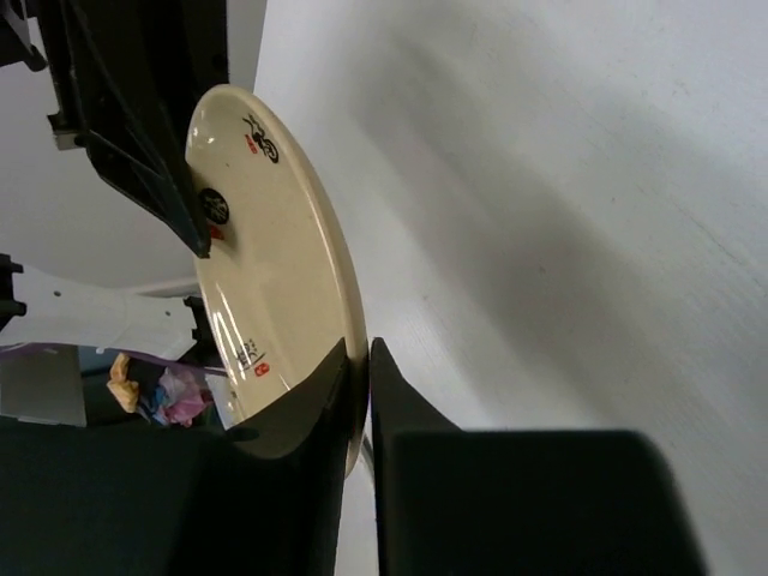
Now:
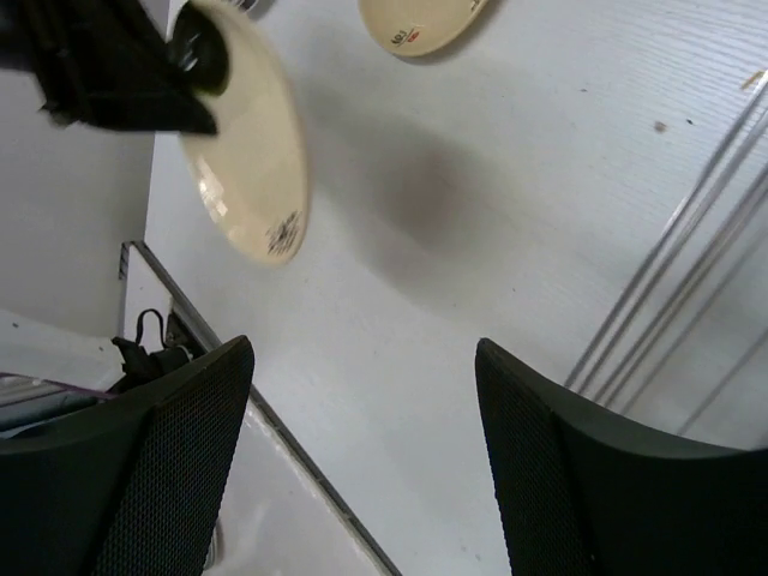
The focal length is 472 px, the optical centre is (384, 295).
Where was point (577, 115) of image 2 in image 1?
out of view
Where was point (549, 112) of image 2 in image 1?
out of view
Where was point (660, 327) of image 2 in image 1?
out of view
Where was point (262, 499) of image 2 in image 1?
hidden
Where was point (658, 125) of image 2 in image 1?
out of view
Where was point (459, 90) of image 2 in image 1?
out of view
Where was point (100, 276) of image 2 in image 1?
hidden
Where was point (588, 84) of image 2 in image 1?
out of view
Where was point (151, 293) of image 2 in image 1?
hidden
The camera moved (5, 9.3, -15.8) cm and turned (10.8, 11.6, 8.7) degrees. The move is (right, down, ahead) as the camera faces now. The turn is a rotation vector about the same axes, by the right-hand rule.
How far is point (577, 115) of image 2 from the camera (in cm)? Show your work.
Match in image 1: out of view, so can't triangulate
Depth ≈ 31.4 cm
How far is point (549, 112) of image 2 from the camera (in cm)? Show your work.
Match in image 1: out of view, so can't triangulate
Depth ≈ 32.7 cm
